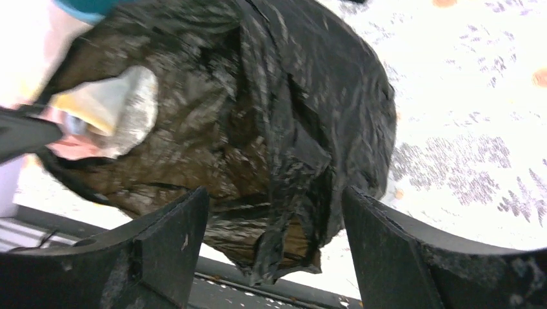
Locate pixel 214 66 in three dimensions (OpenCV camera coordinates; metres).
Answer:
(-0.054, -0.080, 0.245)

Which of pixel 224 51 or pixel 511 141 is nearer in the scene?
pixel 224 51

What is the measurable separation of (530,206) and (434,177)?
11.5 centimetres

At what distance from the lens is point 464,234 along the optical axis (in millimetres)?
373

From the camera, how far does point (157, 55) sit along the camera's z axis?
271 mm

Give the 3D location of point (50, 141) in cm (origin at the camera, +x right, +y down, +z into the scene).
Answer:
(-18.9, -1.4, 23.1)

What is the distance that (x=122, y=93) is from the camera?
0.551 meters

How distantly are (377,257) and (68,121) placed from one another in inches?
23.46

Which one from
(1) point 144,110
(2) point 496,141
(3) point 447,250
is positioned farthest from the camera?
(1) point 144,110

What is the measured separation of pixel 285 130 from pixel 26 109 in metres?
0.221

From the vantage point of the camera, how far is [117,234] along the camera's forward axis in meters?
0.084

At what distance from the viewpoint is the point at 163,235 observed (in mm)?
91

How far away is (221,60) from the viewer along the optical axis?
0.238 meters

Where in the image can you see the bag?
(258, 116)

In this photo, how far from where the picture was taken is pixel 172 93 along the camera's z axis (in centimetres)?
31.6

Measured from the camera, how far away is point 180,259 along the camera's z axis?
0.106 meters

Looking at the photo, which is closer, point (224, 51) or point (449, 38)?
point (224, 51)

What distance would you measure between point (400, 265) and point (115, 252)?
7.5cm
